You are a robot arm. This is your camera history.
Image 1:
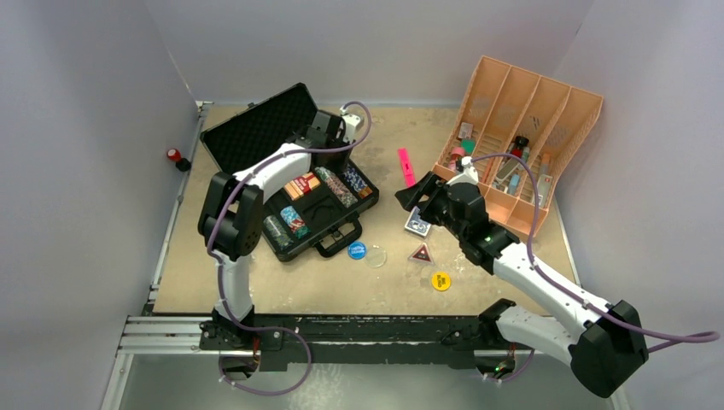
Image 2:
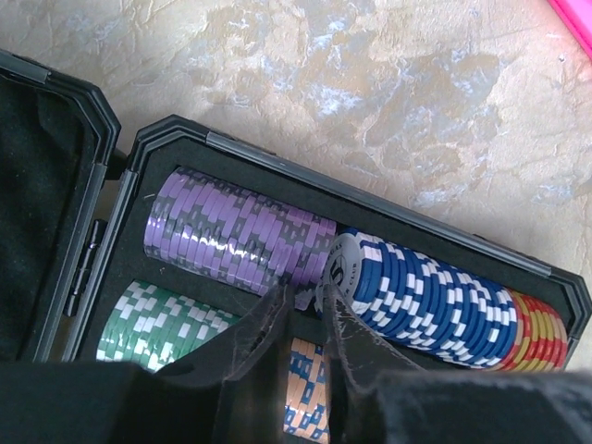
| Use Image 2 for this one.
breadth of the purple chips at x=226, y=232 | 1.5in |
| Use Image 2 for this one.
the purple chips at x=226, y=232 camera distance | 5.8in |
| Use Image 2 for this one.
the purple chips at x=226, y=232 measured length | 2.6in |
